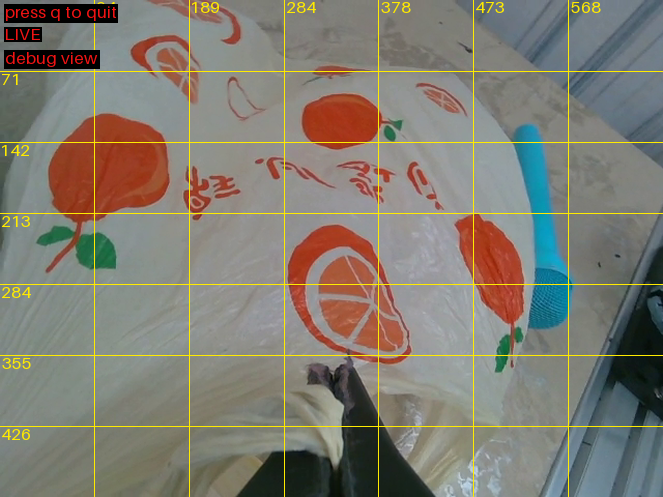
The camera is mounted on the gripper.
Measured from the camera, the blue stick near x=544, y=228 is 32.7 centimetres away.
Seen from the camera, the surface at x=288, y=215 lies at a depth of 15.9 centimetres.
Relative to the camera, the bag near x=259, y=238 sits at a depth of 15.2 centimetres.
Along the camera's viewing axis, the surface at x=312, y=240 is 15.1 centimetres out.
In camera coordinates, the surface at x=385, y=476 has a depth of 5.6 centimetres.
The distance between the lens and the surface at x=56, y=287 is 13.0 centimetres.
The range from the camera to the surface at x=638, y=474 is 28.3 centimetres.
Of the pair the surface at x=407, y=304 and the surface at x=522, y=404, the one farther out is the surface at x=522, y=404.
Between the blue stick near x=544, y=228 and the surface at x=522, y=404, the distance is 13.9 centimetres.
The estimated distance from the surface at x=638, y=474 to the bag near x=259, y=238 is 32.3 centimetres.
